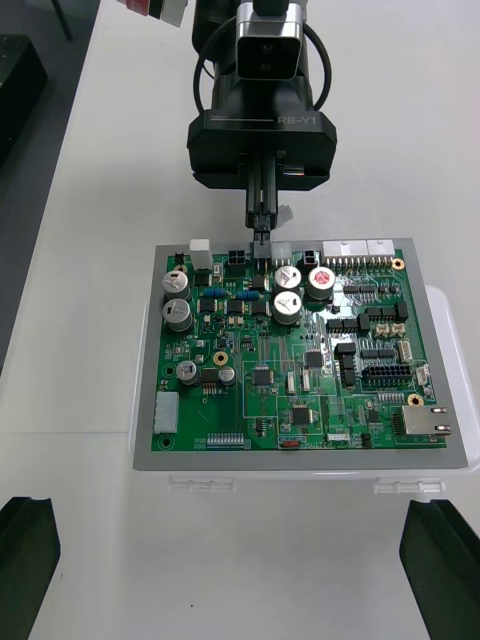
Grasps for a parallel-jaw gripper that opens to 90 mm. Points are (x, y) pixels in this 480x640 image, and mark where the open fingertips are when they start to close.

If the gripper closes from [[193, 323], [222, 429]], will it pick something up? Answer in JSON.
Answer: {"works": false, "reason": "slips"}

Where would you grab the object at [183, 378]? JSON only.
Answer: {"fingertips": [[200, 399], [202, 353]]}

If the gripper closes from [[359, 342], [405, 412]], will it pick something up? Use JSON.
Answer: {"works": false, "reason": "blocked"}

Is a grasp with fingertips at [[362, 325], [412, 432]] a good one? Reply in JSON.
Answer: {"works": false, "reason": "blocked"}

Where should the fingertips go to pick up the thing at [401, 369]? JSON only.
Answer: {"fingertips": [[379, 355], [389, 395]]}

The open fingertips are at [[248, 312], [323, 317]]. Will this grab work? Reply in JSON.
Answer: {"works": true}

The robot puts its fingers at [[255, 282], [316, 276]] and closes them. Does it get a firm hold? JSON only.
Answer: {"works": false, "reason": "blocked"}

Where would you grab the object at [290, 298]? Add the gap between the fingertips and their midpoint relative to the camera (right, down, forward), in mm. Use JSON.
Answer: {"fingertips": [[244, 309], [327, 317]], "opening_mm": 55, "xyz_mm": [34, -5, 261]}

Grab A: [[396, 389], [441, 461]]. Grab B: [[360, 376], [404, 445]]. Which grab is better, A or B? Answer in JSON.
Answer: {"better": "A", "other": "slips"}

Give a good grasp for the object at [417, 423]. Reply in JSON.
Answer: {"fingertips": [[414, 386], [428, 458]]}

